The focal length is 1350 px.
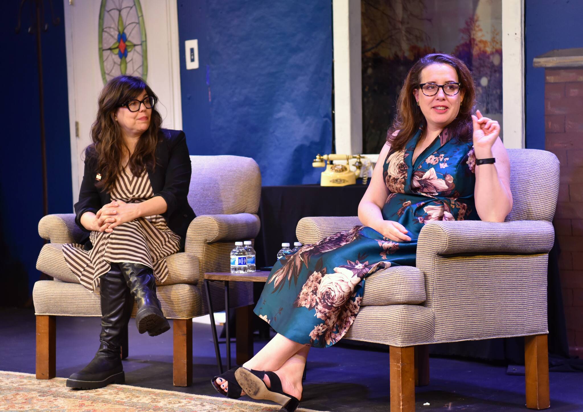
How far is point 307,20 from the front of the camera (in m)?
8.28

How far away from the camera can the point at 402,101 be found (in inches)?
214

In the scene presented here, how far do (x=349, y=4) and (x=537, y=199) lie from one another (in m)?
3.09

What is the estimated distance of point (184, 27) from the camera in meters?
9.37

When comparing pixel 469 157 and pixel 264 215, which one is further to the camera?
pixel 264 215

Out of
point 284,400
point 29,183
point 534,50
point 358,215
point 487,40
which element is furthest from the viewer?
point 29,183

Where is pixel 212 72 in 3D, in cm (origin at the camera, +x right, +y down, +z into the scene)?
(-53, -90, 906)

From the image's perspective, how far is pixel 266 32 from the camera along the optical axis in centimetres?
859

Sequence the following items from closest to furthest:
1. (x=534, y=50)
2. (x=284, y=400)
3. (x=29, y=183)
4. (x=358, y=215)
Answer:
1. (x=284, y=400)
2. (x=358, y=215)
3. (x=534, y=50)
4. (x=29, y=183)

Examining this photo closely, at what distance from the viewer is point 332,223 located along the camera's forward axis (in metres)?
5.57

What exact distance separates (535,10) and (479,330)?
2.61 metres

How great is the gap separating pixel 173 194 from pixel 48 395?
3.66 feet

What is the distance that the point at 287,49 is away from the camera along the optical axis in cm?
845

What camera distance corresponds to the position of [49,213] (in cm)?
1043

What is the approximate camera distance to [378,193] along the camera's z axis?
542 centimetres

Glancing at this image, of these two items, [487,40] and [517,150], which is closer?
[517,150]

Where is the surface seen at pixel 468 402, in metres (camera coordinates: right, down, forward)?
(0.67, 0.74, 5.12)

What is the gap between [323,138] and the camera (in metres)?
8.23

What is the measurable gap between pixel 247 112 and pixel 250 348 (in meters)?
2.76

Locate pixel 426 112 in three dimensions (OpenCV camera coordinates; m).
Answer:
(0.52, -0.36, 5.18)

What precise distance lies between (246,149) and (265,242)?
4.27 feet

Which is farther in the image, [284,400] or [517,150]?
[517,150]

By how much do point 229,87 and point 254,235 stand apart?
8.47ft
